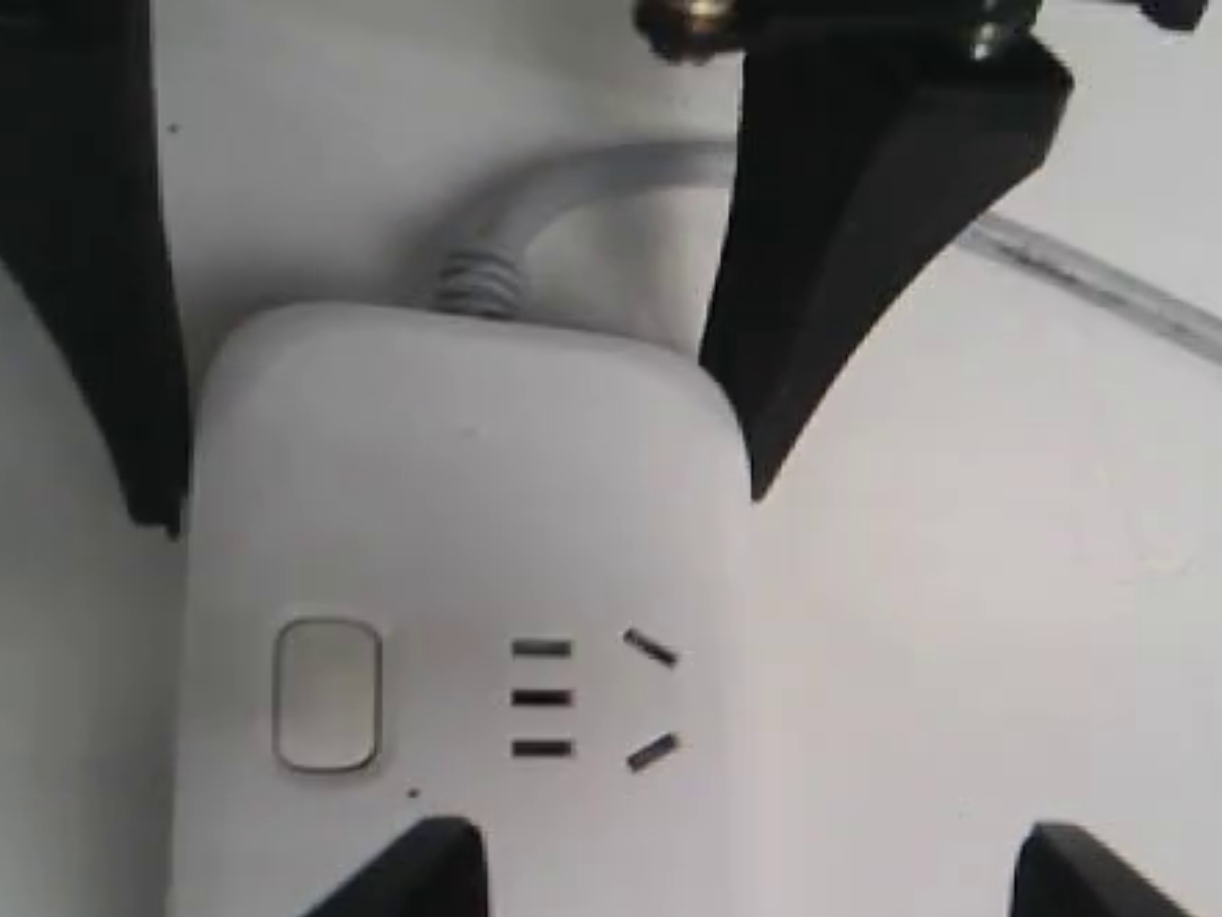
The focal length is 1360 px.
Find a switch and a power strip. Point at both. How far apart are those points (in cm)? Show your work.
Switch: at (328, 657), depth ≈ 15.9 cm
Power strip: at (469, 561), depth ≈ 16.7 cm
Offset in the image plane ≈ 1.9 cm
Depth offset = 16.7 - 15.9 = 0.8 cm
Distance = √(offset in the image plane² + depth offset²) = √(1.9² + 0.8²) = 2.1 cm
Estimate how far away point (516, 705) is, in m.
0.166
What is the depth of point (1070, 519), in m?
0.238
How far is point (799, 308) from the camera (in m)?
0.169
